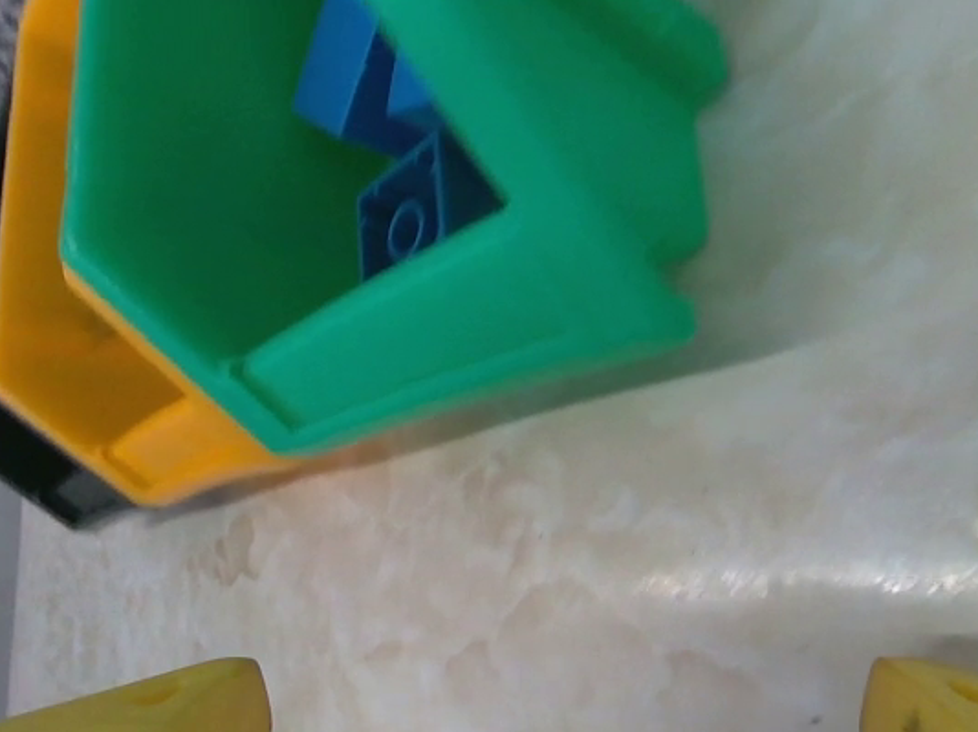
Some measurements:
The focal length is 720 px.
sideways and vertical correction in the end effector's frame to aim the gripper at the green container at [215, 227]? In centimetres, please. The gripper should go 8.2 centimetres left and 4.1 centimetres up.
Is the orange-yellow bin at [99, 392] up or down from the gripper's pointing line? Move down.
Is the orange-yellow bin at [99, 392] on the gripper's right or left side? Left, I think.
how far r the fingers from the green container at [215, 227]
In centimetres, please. About 13.7 centimetres.
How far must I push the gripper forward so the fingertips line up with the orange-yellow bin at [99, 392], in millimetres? Around 165 millimetres forward.
